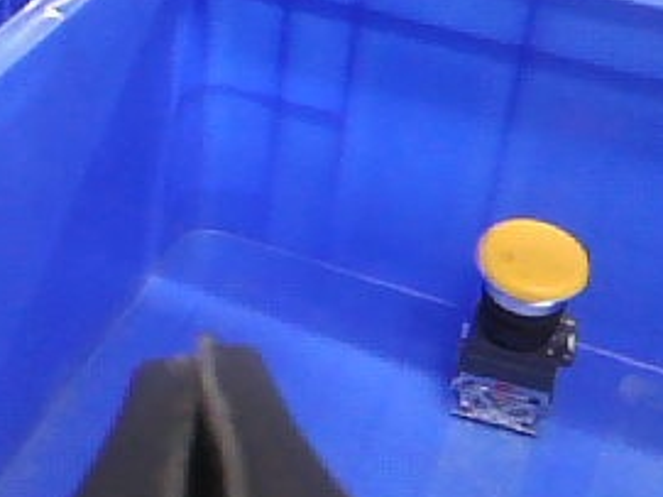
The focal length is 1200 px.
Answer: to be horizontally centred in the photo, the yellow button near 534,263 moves left.
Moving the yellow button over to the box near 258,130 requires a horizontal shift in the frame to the left.
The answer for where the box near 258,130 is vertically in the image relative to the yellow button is up.
